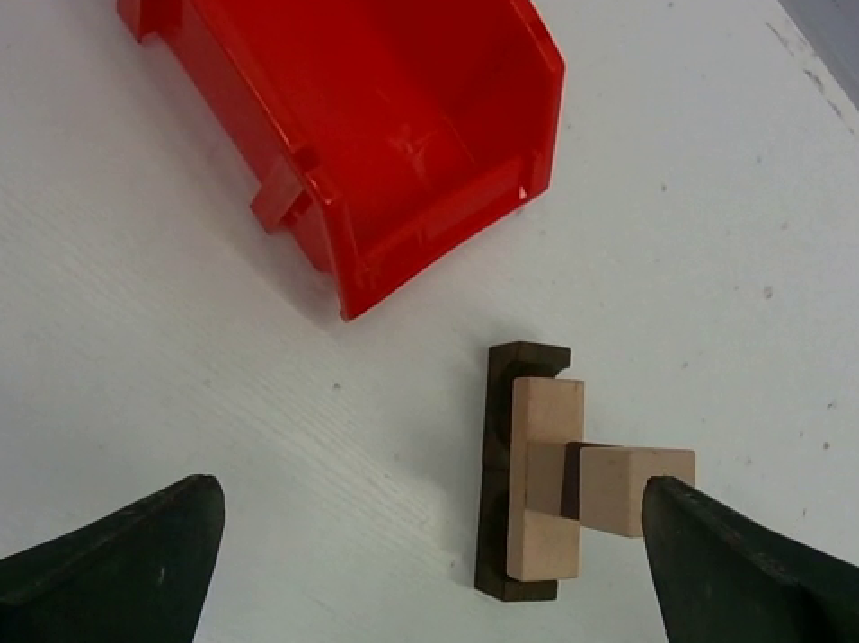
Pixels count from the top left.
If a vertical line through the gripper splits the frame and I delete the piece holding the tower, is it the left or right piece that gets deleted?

right

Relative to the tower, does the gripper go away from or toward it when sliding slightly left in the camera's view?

away from

